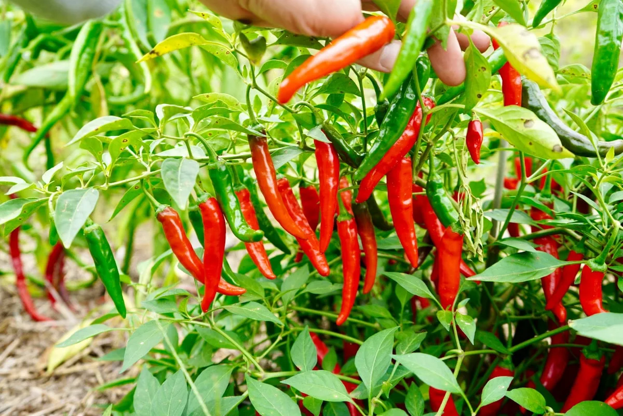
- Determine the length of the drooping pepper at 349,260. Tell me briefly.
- Best guess, 0.091 meters.
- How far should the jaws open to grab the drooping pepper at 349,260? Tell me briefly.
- 0.013 meters wide.
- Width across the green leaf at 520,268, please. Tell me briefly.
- Just about 0.020 meters.
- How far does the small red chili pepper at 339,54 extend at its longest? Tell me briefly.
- Roughly 0.070 meters at its longest.
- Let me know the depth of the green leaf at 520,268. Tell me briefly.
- Roughly 0.436 meters.
